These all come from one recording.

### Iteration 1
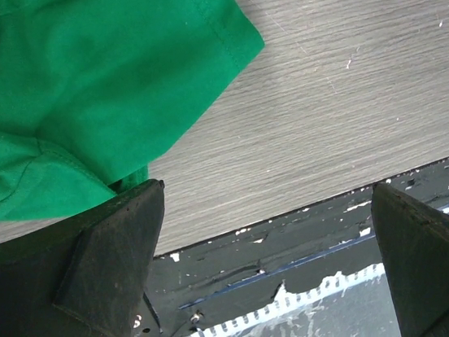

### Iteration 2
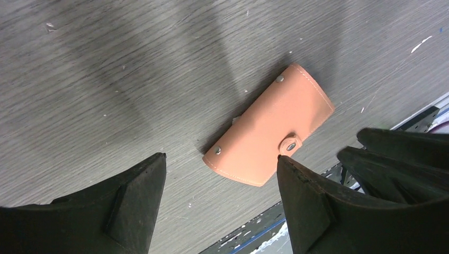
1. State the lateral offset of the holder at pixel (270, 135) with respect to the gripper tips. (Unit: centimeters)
right by 4.0
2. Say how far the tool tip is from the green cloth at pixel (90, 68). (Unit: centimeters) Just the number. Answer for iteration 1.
11.2
